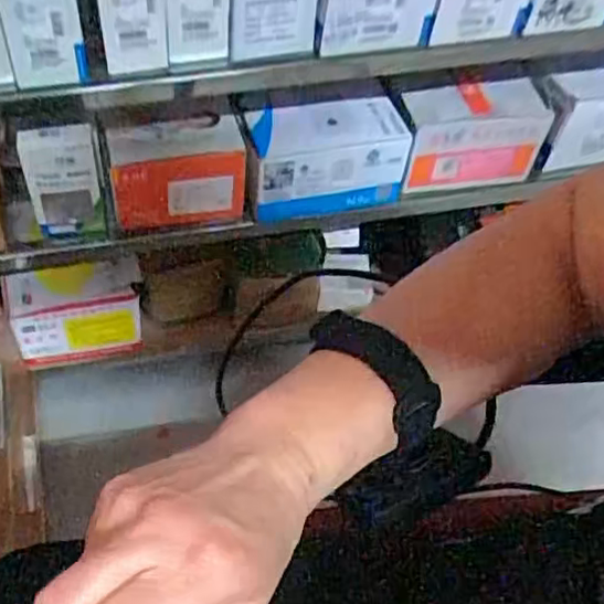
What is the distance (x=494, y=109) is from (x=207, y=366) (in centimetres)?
56.0

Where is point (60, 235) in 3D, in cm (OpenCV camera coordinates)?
(-31.5, -8.6, 87.6)

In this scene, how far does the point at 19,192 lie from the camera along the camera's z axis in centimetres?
98.9

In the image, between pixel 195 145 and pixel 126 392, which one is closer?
pixel 195 145

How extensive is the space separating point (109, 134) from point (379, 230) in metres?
0.47

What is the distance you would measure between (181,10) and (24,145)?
0.23 meters

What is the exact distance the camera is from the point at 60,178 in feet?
2.64

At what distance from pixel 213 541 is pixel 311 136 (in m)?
0.73

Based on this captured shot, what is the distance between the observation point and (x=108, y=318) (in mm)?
988

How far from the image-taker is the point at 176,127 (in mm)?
865

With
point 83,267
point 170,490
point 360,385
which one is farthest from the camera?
point 83,267

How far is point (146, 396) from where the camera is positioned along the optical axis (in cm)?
112.6

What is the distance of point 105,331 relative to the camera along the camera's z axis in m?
1.01

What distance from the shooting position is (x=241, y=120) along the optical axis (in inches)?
34.86

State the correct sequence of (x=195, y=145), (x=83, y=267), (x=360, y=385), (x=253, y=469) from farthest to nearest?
(x=83, y=267), (x=195, y=145), (x=360, y=385), (x=253, y=469)

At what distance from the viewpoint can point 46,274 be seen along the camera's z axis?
37.93 inches

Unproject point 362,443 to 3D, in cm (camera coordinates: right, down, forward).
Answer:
(2.5, 5.9, 28.6)

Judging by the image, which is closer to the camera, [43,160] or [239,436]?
[239,436]

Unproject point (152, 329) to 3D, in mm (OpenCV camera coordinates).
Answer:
(-237, 44, 1069)

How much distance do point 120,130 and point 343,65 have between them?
0.27 m

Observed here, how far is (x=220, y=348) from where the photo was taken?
1.13m

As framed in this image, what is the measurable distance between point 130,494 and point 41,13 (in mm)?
571

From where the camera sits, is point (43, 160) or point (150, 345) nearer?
point (43, 160)
